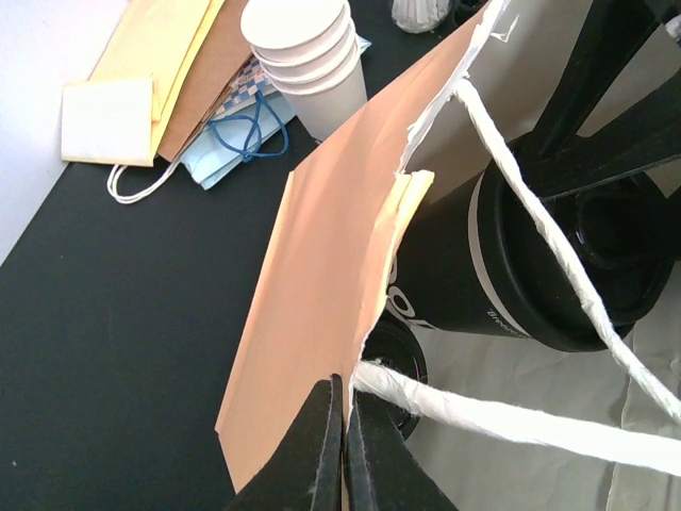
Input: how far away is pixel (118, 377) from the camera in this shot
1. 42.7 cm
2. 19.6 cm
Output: 1
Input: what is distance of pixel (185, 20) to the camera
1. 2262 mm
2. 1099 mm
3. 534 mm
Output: 3
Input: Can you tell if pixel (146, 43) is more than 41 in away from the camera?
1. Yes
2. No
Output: 2
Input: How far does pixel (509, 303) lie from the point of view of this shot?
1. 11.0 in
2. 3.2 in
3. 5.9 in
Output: 3
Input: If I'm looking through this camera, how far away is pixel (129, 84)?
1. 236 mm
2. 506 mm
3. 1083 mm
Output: 2
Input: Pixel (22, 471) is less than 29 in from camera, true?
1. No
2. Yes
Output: 2
